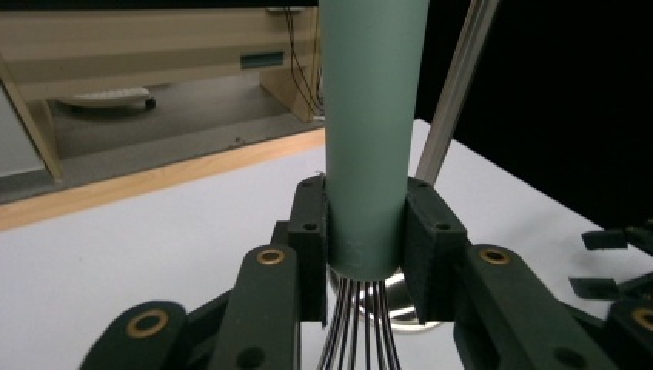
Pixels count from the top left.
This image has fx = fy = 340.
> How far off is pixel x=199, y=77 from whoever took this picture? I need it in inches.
58.3 in
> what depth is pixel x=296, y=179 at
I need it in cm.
49.2 cm
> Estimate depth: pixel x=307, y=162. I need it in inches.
20.9 in
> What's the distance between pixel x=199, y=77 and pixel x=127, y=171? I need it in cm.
52.1 cm
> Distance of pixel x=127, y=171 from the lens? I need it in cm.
145.5 cm
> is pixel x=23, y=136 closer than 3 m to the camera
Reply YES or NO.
YES
